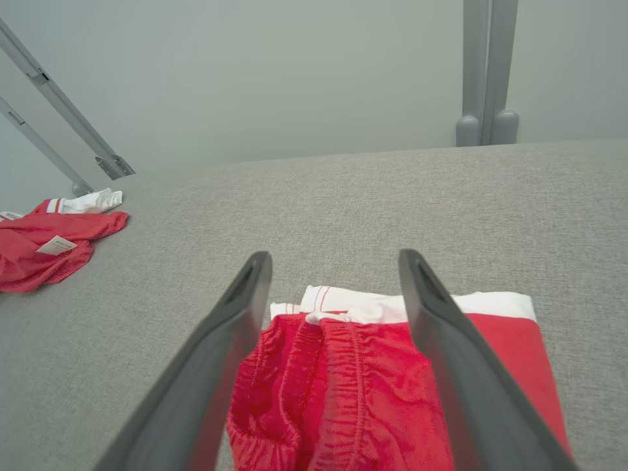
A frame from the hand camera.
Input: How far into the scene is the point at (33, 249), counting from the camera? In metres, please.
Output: Measured from the camera, the point at (33, 249) is 0.367 metres away.
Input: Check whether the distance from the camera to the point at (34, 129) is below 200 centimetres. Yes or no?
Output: Yes
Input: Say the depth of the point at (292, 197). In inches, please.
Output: The point at (292, 197) sits 14.1 inches from the camera.
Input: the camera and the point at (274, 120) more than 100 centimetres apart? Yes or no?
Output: No
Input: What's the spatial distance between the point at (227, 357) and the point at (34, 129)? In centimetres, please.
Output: Straight-line distance, the point at (227, 357) to the point at (34, 129): 104.6 centimetres.
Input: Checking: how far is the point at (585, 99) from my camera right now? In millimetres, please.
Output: From the viewpoint of this photo, the point at (585, 99) is 506 millimetres away.
